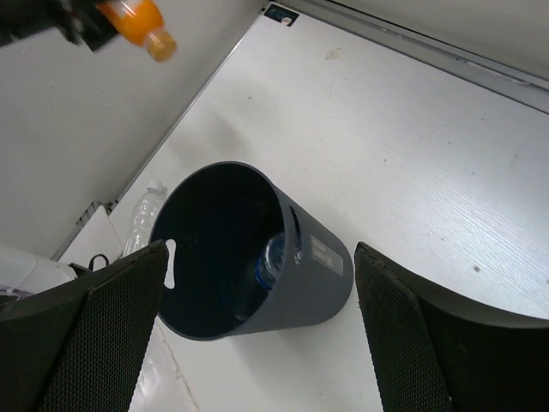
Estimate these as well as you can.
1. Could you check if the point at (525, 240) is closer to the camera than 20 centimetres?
no
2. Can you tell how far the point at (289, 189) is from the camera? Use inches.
Close to 24.4 inches.
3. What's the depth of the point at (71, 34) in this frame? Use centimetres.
44.4 centimetres.
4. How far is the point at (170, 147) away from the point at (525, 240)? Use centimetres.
Around 74.4 centimetres.
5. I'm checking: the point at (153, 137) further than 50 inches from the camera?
no
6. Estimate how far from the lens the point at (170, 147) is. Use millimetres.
It's 842 millimetres away.
